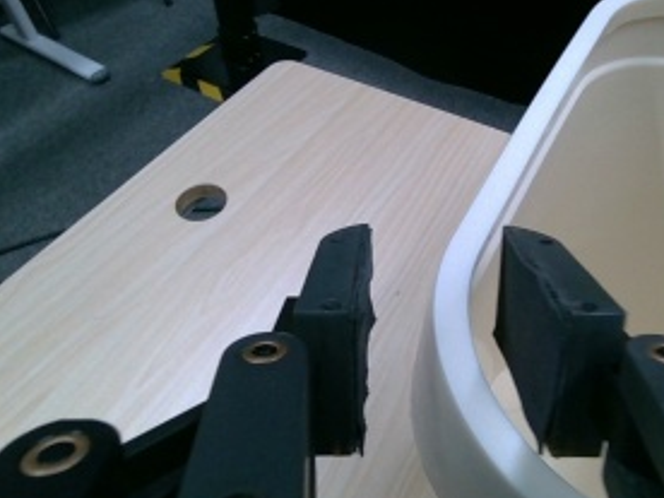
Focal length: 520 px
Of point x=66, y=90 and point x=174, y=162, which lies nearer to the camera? Point x=174, y=162
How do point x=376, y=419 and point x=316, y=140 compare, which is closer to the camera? Point x=376, y=419
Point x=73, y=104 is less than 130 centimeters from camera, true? Nope
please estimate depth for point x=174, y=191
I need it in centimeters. 53.8 centimeters
